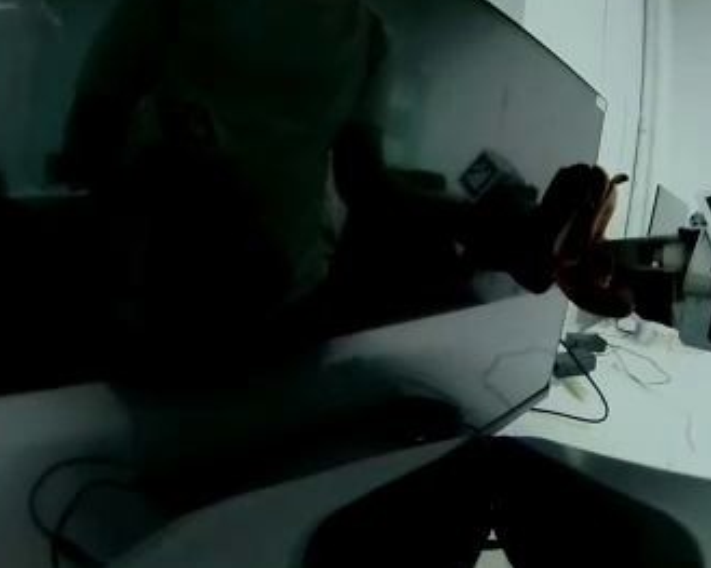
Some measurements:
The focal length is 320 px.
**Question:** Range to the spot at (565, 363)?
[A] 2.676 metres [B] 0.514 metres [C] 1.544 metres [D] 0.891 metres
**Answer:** B

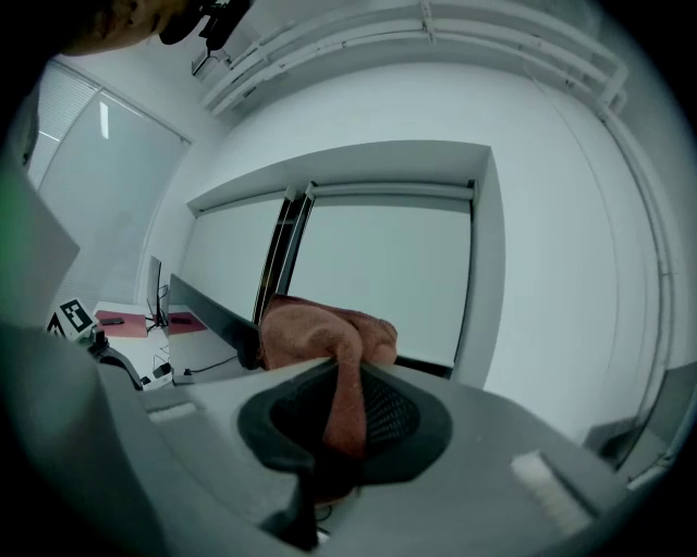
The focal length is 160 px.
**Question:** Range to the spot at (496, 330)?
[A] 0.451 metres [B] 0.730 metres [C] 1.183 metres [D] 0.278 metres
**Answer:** D

